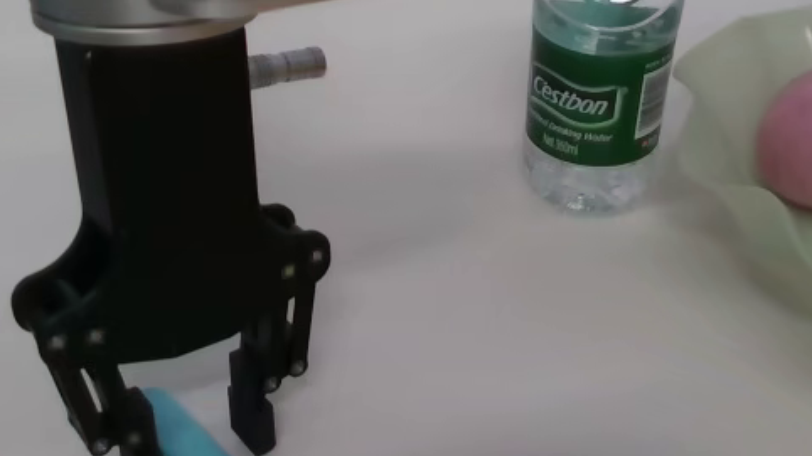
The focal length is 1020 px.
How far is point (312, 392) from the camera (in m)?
0.372
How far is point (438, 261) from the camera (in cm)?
43.0
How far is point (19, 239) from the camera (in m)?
0.439
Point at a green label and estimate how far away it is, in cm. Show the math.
Location: (593, 105)
Opposite edges: (530, 96), (662, 109)
Size in pixels = √((662 − 530)² + (109 − 96)²) = 133 px
Real size ≈ 5.5 cm
Depth = focal length × real size / size in pixels = 1020 × 5.5 / 133 = 42.2 cm
